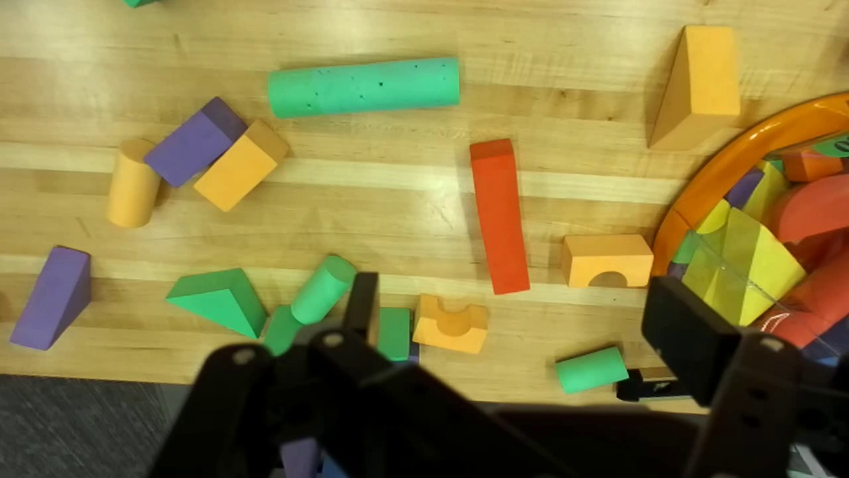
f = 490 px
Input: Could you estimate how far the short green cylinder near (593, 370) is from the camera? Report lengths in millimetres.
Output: About 573 millimetres.
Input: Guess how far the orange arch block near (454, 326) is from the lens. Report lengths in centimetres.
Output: Close to 52 centimetres.
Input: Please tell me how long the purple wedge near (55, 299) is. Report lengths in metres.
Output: About 0.11 metres, I think.
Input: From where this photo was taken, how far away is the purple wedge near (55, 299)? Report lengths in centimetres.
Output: Roughly 51 centimetres from the viewpoint.
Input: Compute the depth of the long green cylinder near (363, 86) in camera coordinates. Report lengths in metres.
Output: Estimated at 0.38 metres.
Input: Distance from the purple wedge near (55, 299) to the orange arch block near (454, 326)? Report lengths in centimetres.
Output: Close to 42 centimetres.
